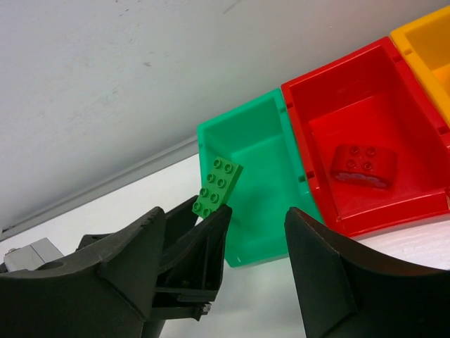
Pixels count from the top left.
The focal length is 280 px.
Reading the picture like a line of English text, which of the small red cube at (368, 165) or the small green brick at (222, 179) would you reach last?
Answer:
The small red cube.
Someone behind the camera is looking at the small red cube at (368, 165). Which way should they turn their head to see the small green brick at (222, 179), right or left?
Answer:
Left.
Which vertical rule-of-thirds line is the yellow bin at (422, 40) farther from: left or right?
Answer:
Left.
